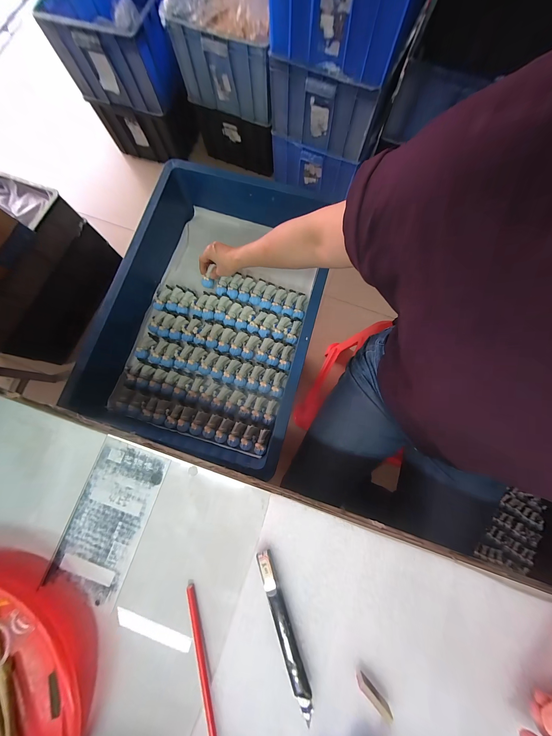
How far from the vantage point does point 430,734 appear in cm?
21.3

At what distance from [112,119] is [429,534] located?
199.7 cm

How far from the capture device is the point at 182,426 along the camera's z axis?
50.6 cm

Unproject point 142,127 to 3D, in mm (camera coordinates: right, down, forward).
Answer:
(-641, -1152, 1127)

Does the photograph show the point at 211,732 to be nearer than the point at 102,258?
Yes

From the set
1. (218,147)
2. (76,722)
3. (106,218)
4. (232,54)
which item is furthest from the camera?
(106,218)

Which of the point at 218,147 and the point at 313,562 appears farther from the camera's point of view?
the point at 218,147

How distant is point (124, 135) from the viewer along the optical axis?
1182mm

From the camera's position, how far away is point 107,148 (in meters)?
1.250

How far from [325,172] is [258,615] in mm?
1465

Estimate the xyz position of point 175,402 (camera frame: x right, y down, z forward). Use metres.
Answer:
(-0.222, 0.077, 0.519)

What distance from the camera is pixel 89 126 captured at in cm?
125.3

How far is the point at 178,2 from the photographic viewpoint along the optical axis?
818 millimetres

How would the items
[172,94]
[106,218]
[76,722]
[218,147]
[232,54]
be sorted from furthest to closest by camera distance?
[106,218] → [218,147] → [172,94] → [232,54] → [76,722]

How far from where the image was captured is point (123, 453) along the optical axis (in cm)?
26.5

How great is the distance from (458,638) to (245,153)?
1688 millimetres

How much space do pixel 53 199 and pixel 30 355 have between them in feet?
1.999

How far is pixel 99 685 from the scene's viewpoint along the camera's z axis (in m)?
0.229

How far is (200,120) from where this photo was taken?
3.589ft

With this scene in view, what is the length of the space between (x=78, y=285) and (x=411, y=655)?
143.6cm

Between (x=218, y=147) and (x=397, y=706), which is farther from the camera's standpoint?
(x=218, y=147)

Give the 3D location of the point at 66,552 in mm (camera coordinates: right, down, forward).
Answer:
(-220, 194, 247)

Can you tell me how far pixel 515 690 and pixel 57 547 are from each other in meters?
0.470
